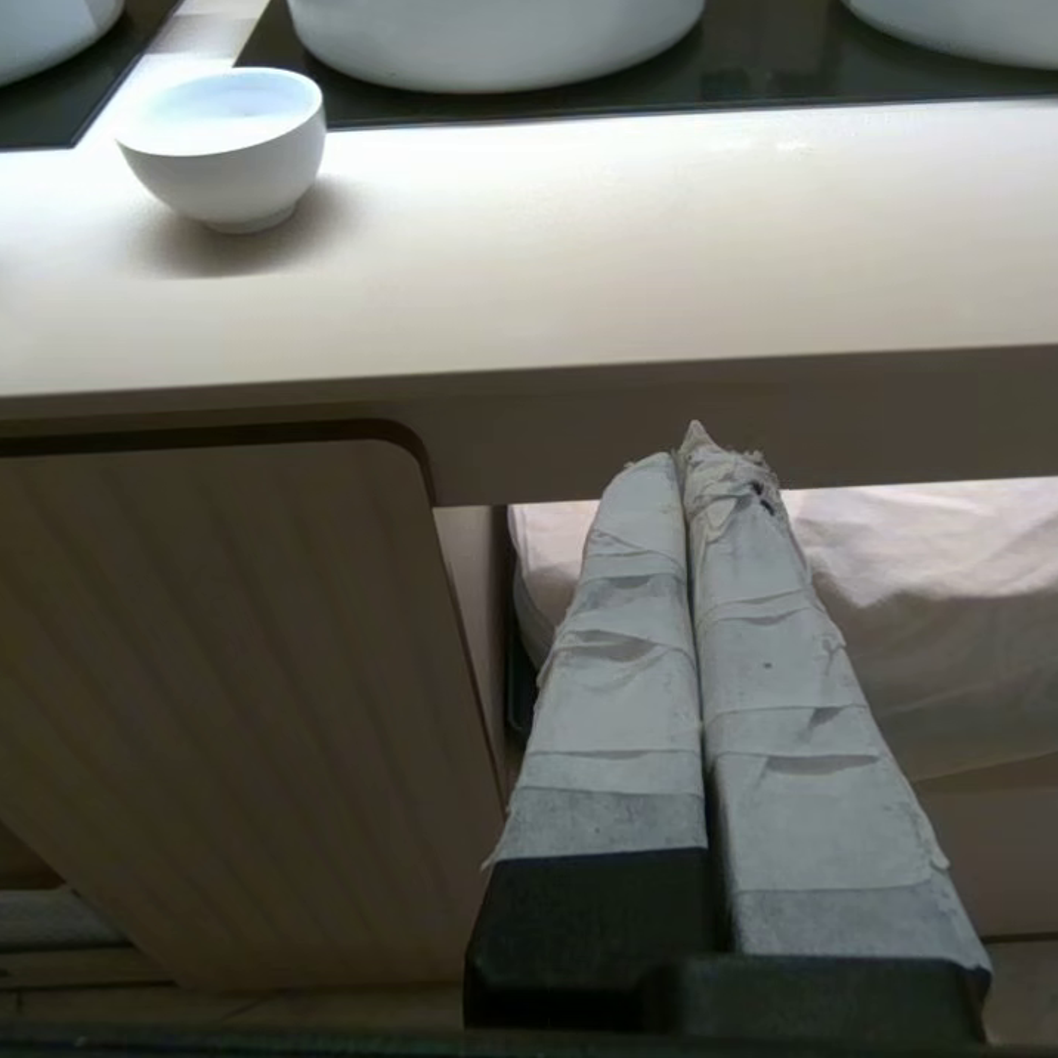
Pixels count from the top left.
Measured across, the small round white ceramic bowl seen at (209, 161) comes to 10.0 centimetres.
